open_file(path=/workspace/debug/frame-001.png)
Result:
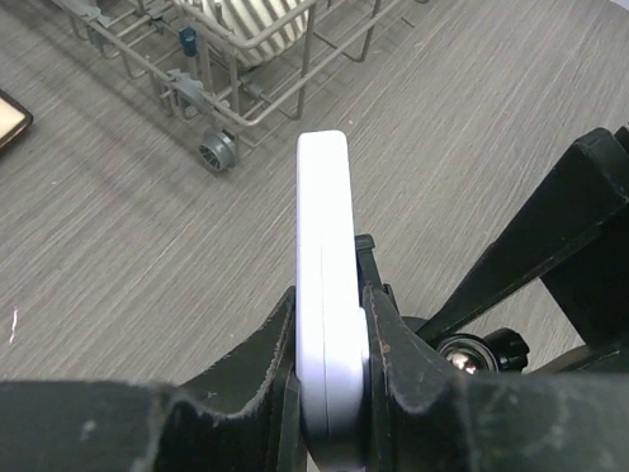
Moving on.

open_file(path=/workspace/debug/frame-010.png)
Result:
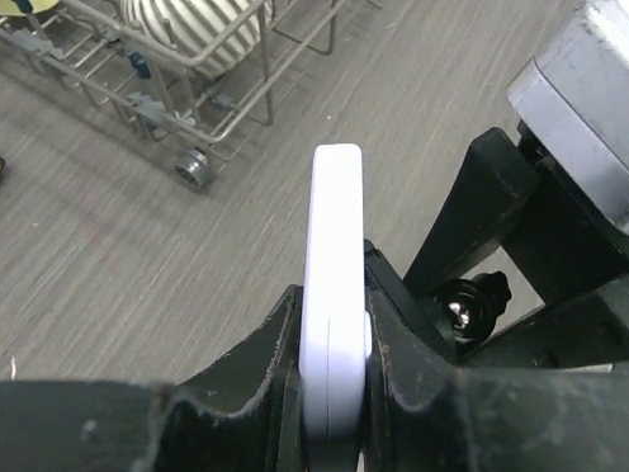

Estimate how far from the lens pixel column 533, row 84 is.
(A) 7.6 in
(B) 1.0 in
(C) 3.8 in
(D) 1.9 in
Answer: C
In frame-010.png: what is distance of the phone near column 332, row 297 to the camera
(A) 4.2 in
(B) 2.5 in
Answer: A
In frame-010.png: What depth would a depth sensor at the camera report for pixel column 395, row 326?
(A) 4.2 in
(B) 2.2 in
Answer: A
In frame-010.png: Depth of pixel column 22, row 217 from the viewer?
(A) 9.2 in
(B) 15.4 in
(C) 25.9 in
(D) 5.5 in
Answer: B
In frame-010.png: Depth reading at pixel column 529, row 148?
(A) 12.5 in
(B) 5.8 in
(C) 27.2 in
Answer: B
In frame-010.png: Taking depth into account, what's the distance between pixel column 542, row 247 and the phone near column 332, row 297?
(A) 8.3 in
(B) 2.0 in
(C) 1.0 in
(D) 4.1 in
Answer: D
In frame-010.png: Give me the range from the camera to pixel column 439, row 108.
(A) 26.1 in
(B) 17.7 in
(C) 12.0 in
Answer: B
